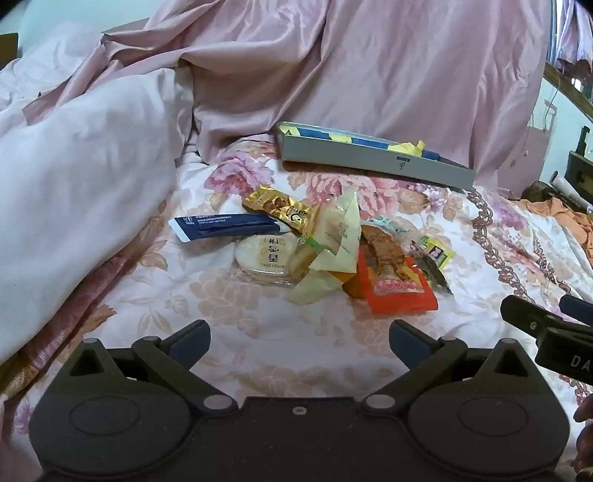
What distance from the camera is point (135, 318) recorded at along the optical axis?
190 mm

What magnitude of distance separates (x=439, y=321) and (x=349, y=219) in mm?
145

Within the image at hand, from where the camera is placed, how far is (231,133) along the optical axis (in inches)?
18.26

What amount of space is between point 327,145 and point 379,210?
0.410 ft

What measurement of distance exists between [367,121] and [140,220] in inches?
21.86

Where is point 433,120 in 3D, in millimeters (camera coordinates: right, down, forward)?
(356, -359, 608)

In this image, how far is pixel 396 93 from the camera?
54.9 cm

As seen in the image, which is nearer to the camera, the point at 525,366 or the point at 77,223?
the point at 525,366

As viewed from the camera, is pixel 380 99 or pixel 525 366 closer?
pixel 525 366

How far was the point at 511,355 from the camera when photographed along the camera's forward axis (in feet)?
0.229

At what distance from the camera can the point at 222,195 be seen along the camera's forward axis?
36.9 cm

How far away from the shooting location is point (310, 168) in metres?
0.392

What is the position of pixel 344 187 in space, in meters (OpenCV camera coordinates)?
(0.067, -0.101, 0.393)

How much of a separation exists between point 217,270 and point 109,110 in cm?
20.0

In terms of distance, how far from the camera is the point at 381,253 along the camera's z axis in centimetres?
28.3

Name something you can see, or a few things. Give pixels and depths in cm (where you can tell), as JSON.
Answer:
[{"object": "clear round cake pack", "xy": [265, 260]}, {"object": "flowered bedspread", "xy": [259, 356], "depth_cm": 20.2}]

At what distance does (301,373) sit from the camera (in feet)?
0.636

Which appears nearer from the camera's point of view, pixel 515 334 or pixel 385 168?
pixel 515 334
